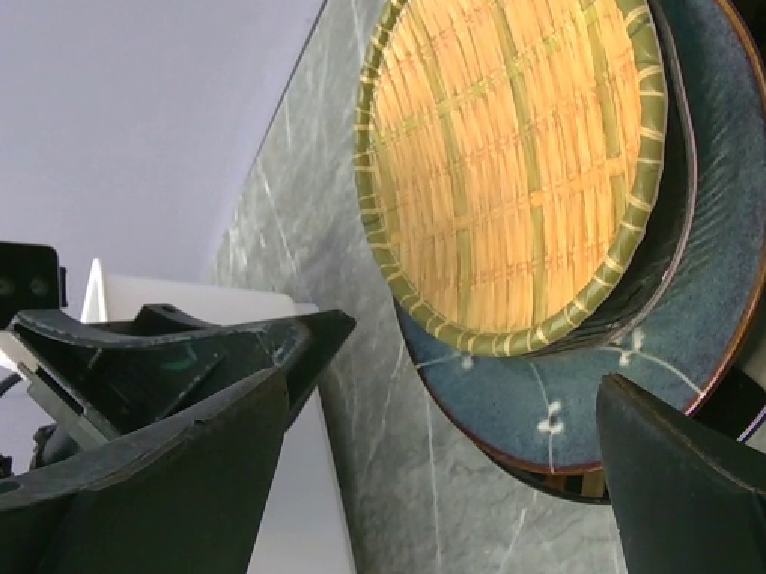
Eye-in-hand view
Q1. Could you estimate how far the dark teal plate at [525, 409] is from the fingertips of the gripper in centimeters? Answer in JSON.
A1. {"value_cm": 12.1}

